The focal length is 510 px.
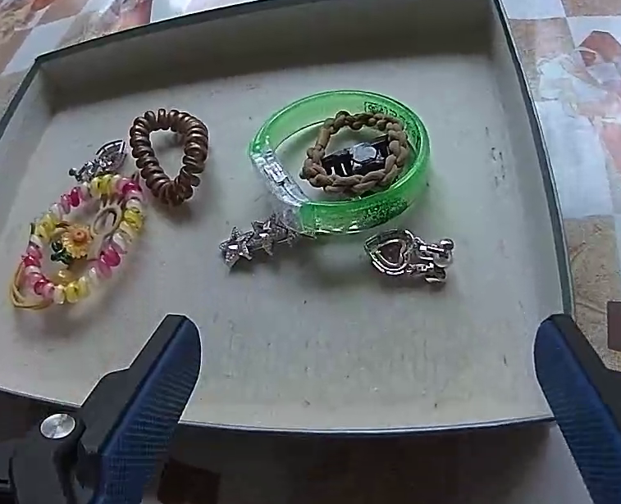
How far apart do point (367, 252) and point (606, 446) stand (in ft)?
0.414

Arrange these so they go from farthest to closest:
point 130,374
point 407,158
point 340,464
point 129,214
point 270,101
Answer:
point 270,101 > point 129,214 > point 407,158 > point 340,464 > point 130,374

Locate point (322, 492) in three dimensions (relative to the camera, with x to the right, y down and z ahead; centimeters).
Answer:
(0.2, 8.4, 16.3)

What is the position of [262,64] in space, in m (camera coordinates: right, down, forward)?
(-0.028, -0.103, 0.264)

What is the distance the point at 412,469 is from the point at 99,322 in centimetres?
14.5

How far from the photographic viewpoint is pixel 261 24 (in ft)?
0.828

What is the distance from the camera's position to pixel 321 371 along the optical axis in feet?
0.594

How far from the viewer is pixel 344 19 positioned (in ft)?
0.795

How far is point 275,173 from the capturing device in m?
0.194

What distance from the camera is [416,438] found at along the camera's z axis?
0.534ft

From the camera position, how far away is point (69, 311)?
0.725 feet

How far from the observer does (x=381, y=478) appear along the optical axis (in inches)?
6.30

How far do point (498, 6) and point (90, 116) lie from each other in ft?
0.796

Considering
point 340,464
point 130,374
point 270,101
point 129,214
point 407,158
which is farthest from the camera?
point 270,101

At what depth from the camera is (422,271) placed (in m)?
0.184

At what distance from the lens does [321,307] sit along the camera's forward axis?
0.630 ft

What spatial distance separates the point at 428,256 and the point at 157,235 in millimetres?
123

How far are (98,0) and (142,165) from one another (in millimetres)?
252

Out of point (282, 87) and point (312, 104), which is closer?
point (312, 104)

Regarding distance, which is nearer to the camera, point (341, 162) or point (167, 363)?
point (167, 363)

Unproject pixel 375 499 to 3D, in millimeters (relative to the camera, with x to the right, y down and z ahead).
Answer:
(20, 85, 157)

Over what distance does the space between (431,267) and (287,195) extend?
0.197 ft

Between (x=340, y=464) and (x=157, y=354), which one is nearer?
(x=157, y=354)
